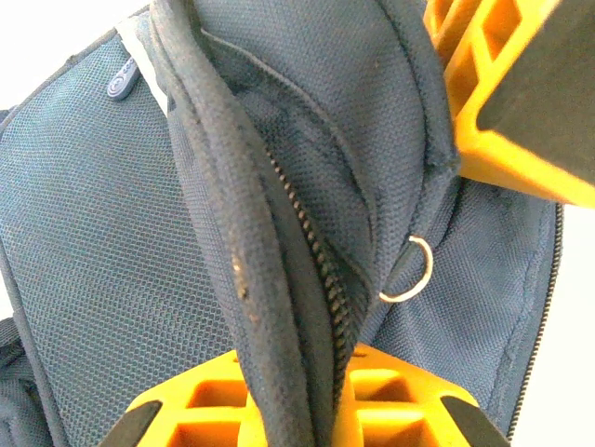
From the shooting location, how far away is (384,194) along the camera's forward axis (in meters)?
0.075

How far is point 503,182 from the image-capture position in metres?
0.070

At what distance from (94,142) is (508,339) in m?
0.190

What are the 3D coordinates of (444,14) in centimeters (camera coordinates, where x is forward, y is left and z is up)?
(8.2, -3.5, 4.7)

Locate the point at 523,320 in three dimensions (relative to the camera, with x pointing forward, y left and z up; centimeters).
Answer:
(13.5, -8.7, -3.8)

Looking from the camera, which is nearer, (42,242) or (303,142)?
(303,142)

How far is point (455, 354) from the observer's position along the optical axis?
130 millimetres

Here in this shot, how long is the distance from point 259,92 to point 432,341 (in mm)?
102

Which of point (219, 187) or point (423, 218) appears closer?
point (219, 187)

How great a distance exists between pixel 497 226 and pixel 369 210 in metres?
0.086

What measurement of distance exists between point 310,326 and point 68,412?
108mm

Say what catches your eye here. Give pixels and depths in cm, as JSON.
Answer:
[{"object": "student bag", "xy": [93, 233], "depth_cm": 14.2}]

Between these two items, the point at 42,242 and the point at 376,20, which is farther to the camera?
the point at 42,242

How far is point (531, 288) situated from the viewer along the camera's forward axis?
0.137 m

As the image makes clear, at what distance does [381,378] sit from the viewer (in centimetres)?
7.1

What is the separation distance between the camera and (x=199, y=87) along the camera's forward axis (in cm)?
6.7

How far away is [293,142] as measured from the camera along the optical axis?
0.077 meters

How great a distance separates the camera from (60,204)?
6.02 inches
